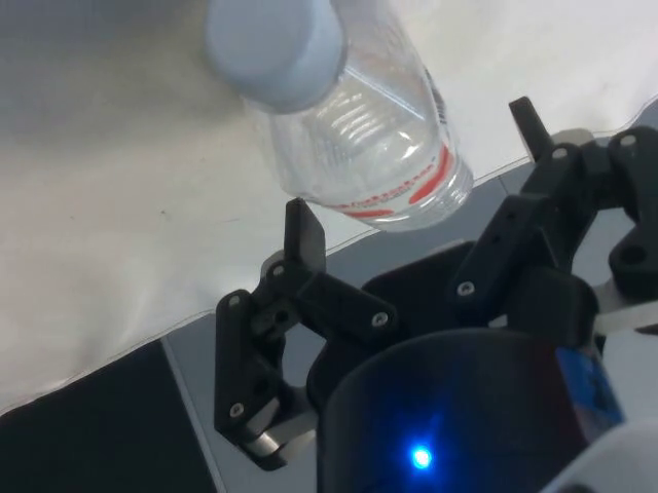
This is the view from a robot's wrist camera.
Question: From where this photo was taken, how far away is the spot at (503, 215)?
Options: 21.6 centimetres | 15.1 centimetres
Answer: 15.1 centimetres

Question: From where this photo was taken, how far away is the spot at (557, 52)?
Options: 22.8 centimetres | 14.4 centimetres | 36.1 centimetres
Answer: 36.1 centimetres

Question: From where this photo was taken, how far away is the spot at (220, 97)?
Options: 51.9 centimetres | 24.2 centimetres
Answer: 24.2 centimetres

Question: From where this photo was taken, how far away is the spot at (52, 260)?
Options: 33.6 centimetres | 16.9 centimetres | 47.4 centimetres | 23.9 centimetres
Answer: 33.6 centimetres

Question: From where this photo was taken, how far away is the spot at (471, 107)?
Options: 8.1 centimetres | 17.7 centimetres | 3.7 centimetres | 38.7 centimetres
Answer: 38.7 centimetres

Question: From where this photo was taken, how far away is the spot at (535, 55)?
Options: 34.8 centimetres | 15.3 centimetres | 23.1 centimetres | 10.1 centimetres
Answer: 34.8 centimetres

Question: From the camera, how far is the spot at (246, 375)?
Options: 7.9 centimetres | 32.7 centimetres | 16.1 centimetres
Answer: 16.1 centimetres

Question: So how far is the spot at (535, 55) from the spot at (220, 97)?
Options: 28.3 centimetres | 19.4 centimetres
Answer: 19.4 centimetres

